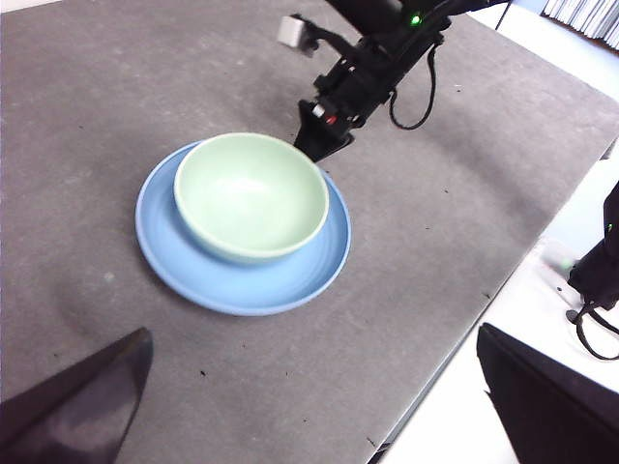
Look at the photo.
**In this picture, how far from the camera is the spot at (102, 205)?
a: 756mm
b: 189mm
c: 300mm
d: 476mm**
d

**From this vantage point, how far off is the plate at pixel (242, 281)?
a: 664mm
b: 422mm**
b

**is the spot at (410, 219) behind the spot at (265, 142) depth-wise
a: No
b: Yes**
b

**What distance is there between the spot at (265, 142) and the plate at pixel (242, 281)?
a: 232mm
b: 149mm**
b

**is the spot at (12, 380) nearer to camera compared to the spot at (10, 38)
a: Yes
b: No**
a

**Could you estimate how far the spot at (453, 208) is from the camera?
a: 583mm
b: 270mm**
a

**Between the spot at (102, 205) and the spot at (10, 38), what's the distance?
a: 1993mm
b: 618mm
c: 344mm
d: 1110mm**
c

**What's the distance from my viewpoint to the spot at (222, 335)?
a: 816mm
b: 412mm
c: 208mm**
b

